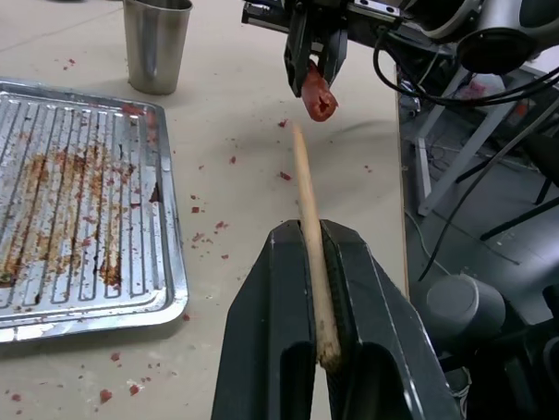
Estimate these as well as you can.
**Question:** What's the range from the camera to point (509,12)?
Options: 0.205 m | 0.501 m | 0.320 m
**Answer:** 0.320 m

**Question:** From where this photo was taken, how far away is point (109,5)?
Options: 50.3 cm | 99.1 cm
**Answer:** 50.3 cm

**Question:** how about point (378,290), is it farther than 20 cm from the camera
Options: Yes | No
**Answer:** No

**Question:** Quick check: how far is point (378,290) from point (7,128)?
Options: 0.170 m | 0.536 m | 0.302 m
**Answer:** 0.302 m

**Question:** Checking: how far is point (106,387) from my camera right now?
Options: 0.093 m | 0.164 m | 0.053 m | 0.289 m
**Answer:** 0.164 m

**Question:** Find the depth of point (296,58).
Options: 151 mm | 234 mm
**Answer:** 234 mm

